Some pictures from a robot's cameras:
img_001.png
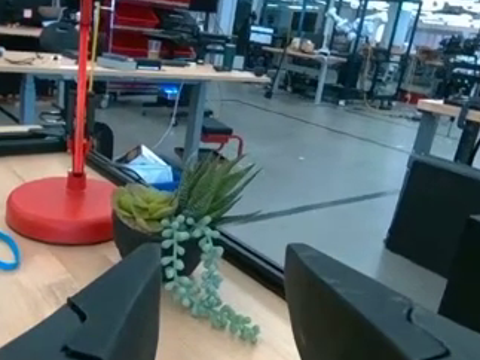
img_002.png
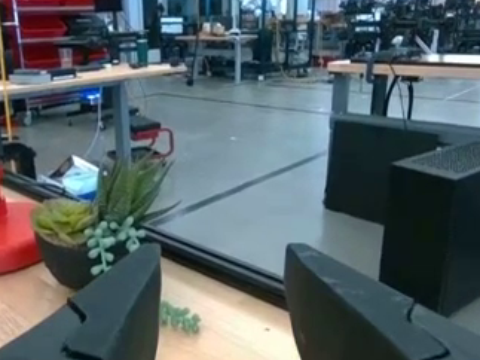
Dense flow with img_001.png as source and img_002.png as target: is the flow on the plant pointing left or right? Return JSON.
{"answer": "left"}
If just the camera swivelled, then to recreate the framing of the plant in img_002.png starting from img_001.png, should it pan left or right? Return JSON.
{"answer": "right"}
